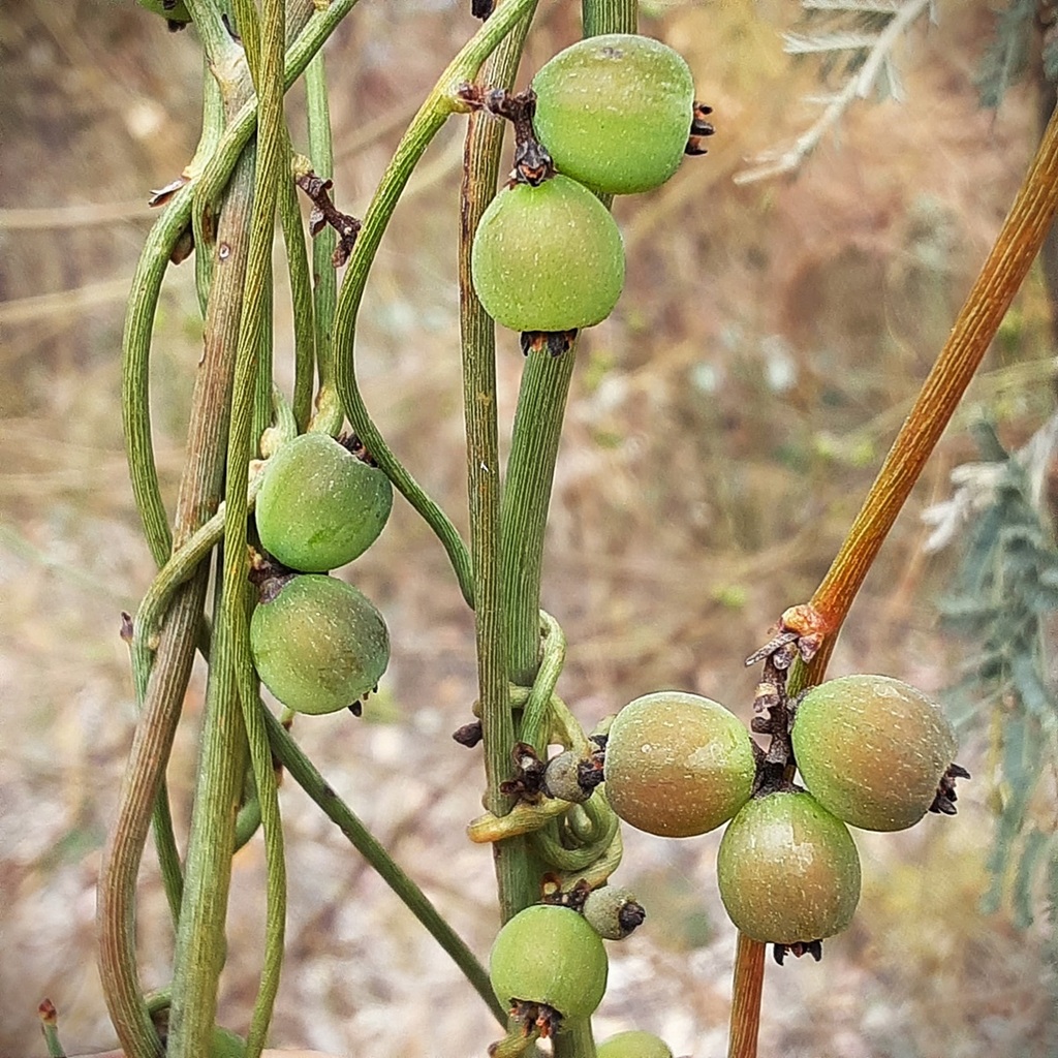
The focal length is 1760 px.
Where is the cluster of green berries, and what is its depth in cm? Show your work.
Position in the image: (783, 821)
Edge pixels: (609, 799), (948, 786)
Apparent size = sqrt((948 - 609)^2 + (799 - 786)^2) = 339 px
True size: about 1.6 cm
Distance from the camera = focal length * true size / apparent size = 1760 * 1.6 / 339 = 8.3 cm
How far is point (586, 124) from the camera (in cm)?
7.7
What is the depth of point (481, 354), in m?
0.086
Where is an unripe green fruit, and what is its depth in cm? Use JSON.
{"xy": [615, 112], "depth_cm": 7.7}
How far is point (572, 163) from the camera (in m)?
0.078
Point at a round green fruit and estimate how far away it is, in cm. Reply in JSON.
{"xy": [873, 749], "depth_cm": 7.9}
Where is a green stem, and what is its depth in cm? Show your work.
Position in the image: (323, 249)
Edge pixels: (317, 55), (331, 433)
Apparent size = sqrt((331 - 317)^2 + (433 - 55)^2) = 378 px
True size: about 2.1 cm
Distance from the camera = focal length * true size / apparent size = 1760 * 2.1 / 378 = 9.8 cm
